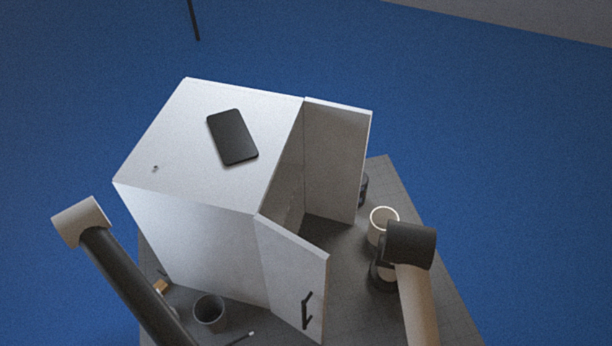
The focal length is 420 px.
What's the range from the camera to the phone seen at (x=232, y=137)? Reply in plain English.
The camera is 90.6 cm from the phone seen at (x=232, y=137).
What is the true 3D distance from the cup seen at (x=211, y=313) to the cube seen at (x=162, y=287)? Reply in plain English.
I'd say 16.1 cm.
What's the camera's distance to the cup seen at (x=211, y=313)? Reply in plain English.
About 113.8 cm from the camera.
